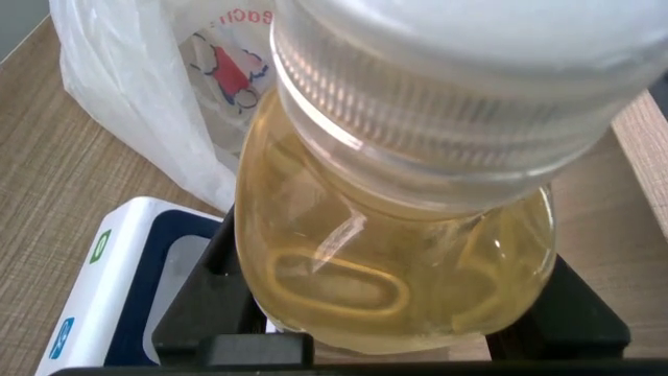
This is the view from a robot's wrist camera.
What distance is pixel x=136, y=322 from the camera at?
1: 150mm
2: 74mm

1: 150mm

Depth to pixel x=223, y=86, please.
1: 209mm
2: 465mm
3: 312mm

3: 312mm

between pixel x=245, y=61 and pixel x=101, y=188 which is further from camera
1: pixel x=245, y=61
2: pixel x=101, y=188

1: pixel x=245, y=61

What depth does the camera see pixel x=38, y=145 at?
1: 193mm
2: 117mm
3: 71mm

1: 193mm

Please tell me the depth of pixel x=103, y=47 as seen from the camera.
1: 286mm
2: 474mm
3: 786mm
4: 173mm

4: 173mm

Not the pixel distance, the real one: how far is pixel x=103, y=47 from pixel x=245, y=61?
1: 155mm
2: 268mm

1: 155mm

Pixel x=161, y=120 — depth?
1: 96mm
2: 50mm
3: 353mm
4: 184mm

4: 184mm

